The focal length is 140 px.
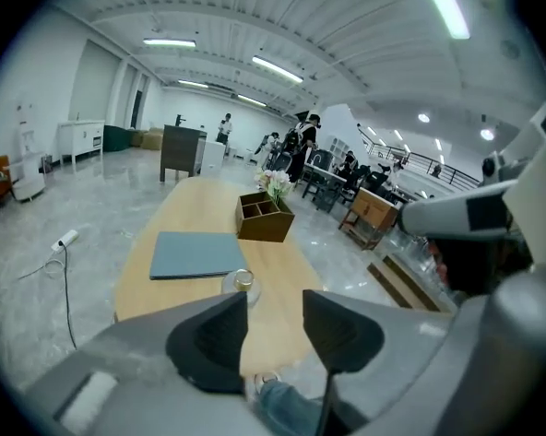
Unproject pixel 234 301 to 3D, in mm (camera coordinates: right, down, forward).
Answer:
(-27, 59, 87)

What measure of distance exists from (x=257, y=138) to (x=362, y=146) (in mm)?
3777

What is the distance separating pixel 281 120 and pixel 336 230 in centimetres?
455.5

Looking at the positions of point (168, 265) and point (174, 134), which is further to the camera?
point (174, 134)

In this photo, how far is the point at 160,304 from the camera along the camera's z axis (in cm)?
17.4

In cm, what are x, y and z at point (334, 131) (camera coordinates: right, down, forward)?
(186.6, -264.1, 366.8)

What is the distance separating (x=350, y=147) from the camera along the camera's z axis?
408.5 cm

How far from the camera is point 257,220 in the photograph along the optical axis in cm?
40.4

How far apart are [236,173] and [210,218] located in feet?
9.383

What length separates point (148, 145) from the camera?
276.1cm

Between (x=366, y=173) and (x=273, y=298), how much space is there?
3504 millimetres

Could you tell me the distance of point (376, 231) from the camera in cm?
168.9

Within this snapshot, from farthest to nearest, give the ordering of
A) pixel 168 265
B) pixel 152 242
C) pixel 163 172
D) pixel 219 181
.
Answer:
1. pixel 163 172
2. pixel 219 181
3. pixel 152 242
4. pixel 168 265

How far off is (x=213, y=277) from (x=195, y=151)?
5.709 ft

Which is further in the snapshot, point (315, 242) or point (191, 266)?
point (315, 242)

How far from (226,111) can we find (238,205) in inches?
207.38

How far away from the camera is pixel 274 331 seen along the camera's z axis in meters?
0.217

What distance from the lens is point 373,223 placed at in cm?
162.4

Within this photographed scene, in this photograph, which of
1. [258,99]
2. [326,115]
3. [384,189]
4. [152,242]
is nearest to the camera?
[152,242]

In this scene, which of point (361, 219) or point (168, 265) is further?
point (361, 219)

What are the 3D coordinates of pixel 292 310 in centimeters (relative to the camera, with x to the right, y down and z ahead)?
(4.4, 20.2, 27.0)

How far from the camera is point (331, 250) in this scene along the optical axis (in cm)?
152.1

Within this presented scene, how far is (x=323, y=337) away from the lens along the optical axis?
79 millimetres
